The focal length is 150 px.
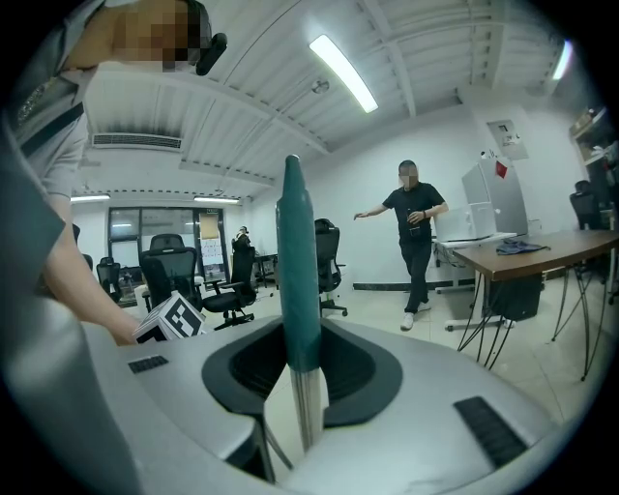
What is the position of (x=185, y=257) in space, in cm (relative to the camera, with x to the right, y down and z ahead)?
(-107.0, 11.3, 108.9)

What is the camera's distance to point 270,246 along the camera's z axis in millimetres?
4012

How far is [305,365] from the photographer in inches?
3.24

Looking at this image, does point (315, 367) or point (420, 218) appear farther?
point (420, 218)

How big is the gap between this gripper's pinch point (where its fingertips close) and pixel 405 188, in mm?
1593

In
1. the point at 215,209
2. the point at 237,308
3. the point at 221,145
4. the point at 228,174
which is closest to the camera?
the point at 237,308

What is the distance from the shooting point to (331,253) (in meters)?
1.599

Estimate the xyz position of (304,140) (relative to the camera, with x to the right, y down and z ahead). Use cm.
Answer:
(-2.1, -174.8, 215.0)

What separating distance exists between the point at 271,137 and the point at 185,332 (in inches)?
112.34

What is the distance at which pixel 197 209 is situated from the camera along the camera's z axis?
3.830m

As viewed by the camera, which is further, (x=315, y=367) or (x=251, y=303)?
(x=251, y=303)

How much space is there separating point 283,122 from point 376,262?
2.532 m

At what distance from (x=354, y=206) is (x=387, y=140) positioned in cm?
122.0

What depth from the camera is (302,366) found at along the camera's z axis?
82 mm

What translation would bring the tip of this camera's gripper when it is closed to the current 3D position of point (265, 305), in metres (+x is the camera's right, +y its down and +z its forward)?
(-0.653, 0.957, 2.169)

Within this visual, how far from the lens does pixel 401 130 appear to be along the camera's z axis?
1.676 meters

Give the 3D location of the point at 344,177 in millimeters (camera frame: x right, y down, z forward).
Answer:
(701, -1207, 2429)

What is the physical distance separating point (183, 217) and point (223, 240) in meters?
1.433

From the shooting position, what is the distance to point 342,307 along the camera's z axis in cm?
165.3

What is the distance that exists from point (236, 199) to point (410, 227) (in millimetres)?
3965

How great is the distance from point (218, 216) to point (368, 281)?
4611mm

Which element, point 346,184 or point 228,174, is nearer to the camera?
point 346,184

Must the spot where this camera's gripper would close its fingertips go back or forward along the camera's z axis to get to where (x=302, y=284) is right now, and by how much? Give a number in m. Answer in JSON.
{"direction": "back", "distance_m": 0.026}

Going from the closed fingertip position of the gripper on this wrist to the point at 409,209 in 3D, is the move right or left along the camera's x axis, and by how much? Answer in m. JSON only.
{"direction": "right", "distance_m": 0.997}

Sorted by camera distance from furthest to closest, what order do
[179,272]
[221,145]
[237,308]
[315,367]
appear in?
[221,145] → [237,308] → [179,272] → [315,367]

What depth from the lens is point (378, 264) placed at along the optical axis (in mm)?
2177

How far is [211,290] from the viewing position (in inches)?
138.01
